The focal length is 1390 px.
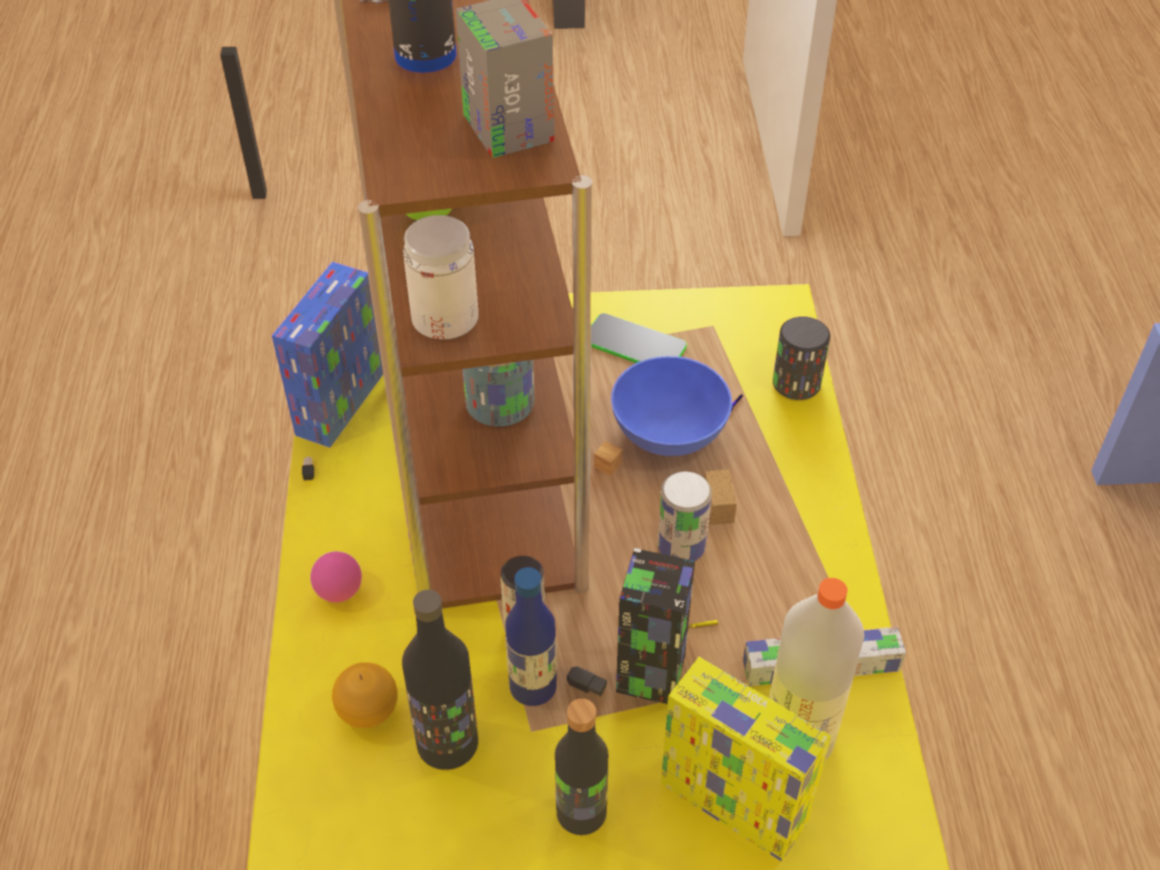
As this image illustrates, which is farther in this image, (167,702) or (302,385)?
(167,702)

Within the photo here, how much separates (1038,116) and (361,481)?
2331 mm

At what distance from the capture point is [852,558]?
6.167ft

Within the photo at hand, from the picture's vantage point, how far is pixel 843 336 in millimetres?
3017

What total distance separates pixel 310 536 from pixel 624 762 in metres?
0.544

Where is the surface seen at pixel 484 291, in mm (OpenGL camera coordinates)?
(-107, 161, -1561)

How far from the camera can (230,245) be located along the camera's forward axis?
10.554 feet

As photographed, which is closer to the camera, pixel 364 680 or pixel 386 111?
pixel 386 111

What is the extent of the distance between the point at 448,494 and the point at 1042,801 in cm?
124.4

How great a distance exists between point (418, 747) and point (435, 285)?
578 mm

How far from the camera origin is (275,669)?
1765 mm

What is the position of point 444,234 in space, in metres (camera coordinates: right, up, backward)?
(-0.141, 0.208, -1.440)

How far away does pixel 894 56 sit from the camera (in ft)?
12.203

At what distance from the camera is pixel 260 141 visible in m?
3.475

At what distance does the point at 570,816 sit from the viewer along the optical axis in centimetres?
158.6

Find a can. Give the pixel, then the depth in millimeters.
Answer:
[684,515], 1789 millimeters

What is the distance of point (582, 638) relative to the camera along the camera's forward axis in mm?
1795

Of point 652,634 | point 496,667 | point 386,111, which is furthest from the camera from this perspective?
point 496,667
